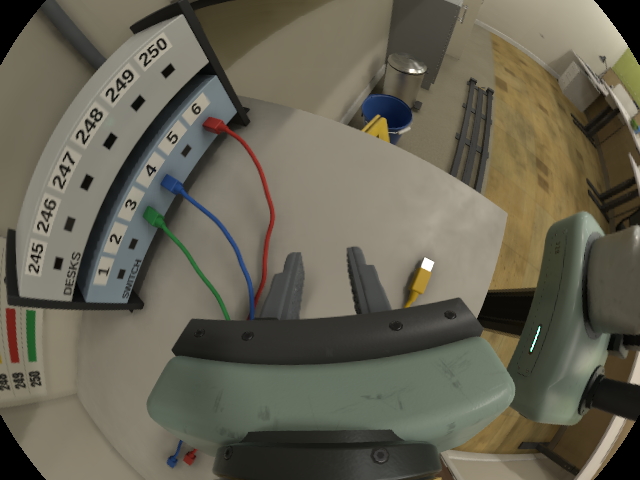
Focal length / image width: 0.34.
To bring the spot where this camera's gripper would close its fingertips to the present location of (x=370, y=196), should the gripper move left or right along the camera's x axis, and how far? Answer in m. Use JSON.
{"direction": "right", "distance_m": 0.054}

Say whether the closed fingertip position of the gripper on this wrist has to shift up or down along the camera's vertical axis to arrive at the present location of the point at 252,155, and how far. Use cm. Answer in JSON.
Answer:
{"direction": "up", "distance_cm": 10.3}

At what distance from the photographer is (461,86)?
1326 millimetres

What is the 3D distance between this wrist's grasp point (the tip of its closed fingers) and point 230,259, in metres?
0.134

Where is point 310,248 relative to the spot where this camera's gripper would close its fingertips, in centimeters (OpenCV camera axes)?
(-1.4, -0.7, 7.3)

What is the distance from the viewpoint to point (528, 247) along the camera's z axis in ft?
3.309

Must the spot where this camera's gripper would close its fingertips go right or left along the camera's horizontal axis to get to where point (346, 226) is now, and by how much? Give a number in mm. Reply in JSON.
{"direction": "right", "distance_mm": 25}

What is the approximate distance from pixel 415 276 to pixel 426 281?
13mm

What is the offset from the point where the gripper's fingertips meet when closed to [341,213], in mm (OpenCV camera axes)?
(20, -45, 79)

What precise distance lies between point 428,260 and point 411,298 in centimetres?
4.4

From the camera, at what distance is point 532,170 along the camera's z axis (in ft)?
3.654

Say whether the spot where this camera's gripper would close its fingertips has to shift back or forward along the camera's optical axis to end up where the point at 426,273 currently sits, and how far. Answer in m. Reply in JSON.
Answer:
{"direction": "forward", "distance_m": 0.044}

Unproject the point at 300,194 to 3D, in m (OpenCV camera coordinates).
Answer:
(-0.023, -0.053, 0.251)

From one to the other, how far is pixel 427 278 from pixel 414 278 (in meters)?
0.014

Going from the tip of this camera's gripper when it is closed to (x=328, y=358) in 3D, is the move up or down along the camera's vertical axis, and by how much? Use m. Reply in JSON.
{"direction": "down", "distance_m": 0.019}

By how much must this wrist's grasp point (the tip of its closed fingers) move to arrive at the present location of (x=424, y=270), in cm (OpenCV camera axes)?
(10.4, 1.6, 4.5)

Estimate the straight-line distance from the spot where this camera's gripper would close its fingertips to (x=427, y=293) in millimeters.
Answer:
132

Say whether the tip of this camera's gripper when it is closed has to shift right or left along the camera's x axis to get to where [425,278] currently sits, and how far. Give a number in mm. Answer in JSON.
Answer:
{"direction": "right", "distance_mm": 105}

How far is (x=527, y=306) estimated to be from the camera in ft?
1.253

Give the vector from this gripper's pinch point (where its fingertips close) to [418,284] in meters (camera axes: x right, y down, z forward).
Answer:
(0.097, 0.030, 0.043)
